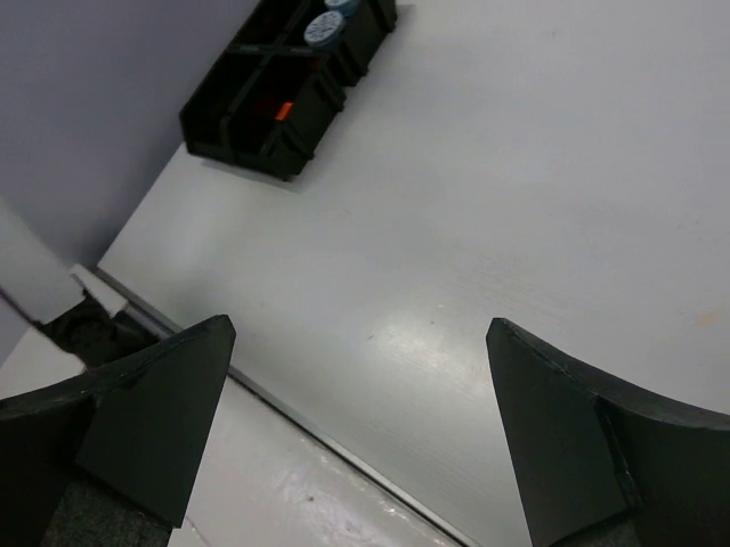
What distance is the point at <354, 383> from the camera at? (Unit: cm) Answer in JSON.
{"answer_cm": 47.1}
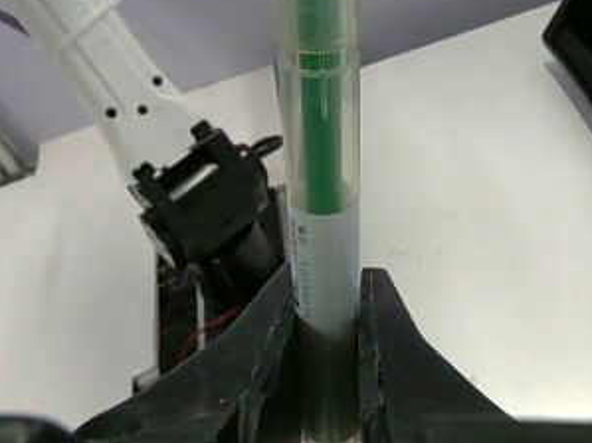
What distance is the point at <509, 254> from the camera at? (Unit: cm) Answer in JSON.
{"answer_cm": 55.9}
